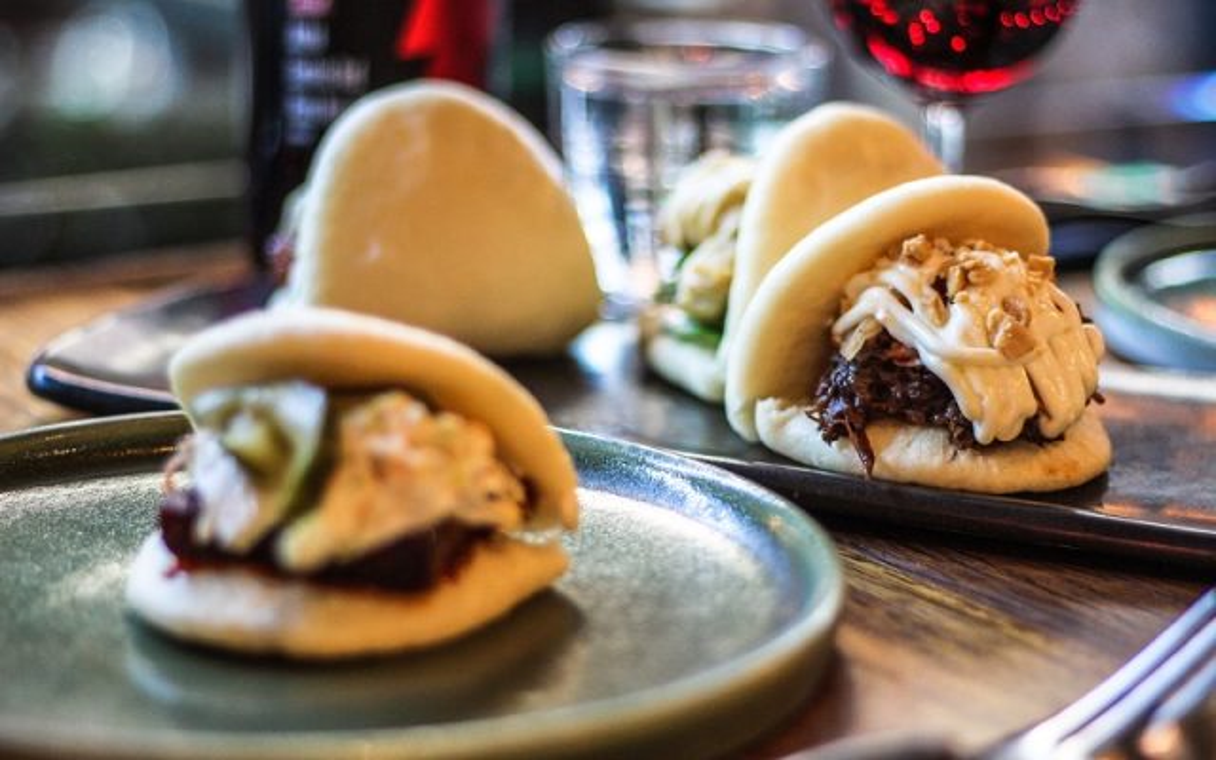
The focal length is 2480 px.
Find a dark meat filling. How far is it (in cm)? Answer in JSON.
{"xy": [361, 572], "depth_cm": 44.8}
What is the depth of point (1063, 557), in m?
0.515
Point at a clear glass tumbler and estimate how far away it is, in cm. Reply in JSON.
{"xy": [664, 118], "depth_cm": 80.4}
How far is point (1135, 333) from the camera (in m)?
0.687
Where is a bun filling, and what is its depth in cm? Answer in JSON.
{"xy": [335, 489], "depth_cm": 44.0}
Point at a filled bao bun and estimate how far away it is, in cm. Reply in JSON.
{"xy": [356, 605], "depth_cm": 44.3}
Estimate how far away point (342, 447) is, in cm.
44.4
